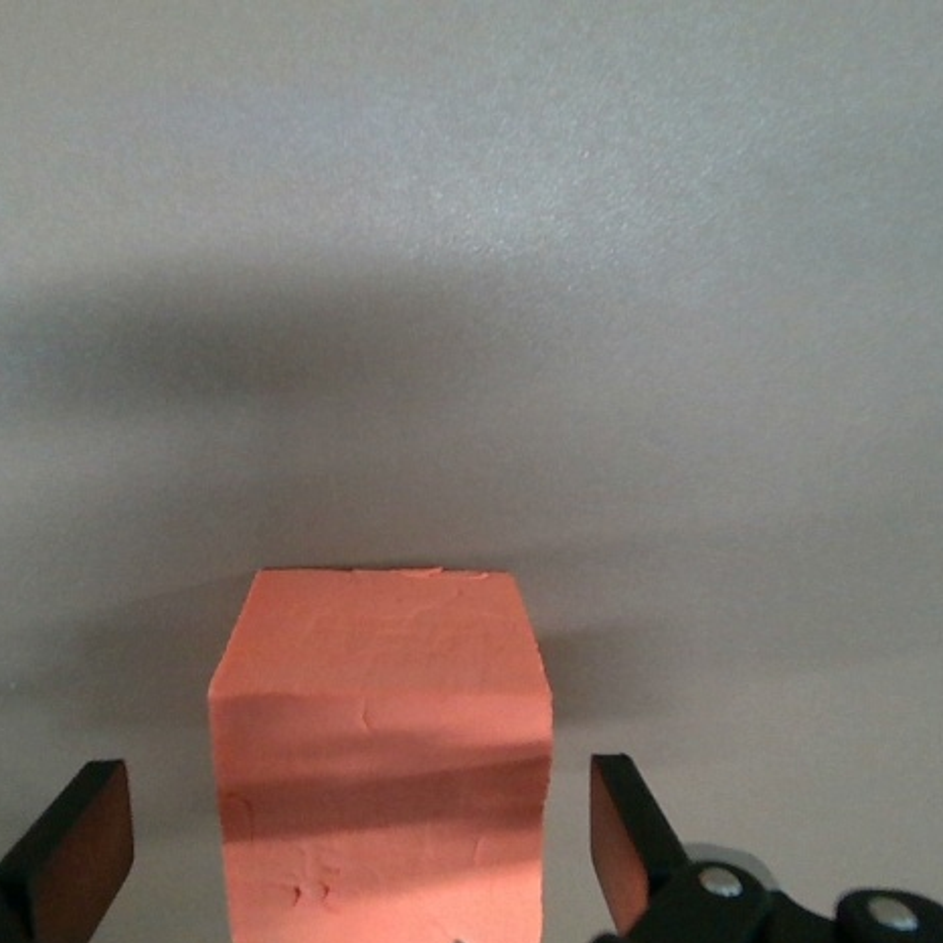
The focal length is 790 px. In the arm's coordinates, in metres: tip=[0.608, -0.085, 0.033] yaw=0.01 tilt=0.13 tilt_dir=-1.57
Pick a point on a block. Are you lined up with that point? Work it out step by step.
Block: at (381, 778)
Going straight down, the gripper lands at: (362, 773)
Gap right in the image ~ 0.005 m
Gap up in the image ~ 0.016 m
Image right, in the arm's axes = (cos(yaw), sin(yaw)) = (cos(0.01), sin(0.01)) = (1.000, 0.010)
Image up, in the arm's axes = (-sin(yaw), cos(yaw)) = (-0.010, 1.000)
Move = gap right * image right + gap up * image up = 0.005 * (1.000, 0.010) + 0.016 * (-0.010, 1.000) = (0.005, 0.016) m
New position = tip + move = (0.608, -0.085) + (0.005, 0.016) = (0.613, -0.069) m
Distance to move = sqrt(0.005**2 + 0.016**2) = 0.017 m
Lined up (within 0.02 m)? 0.017 < 0.02, so yes
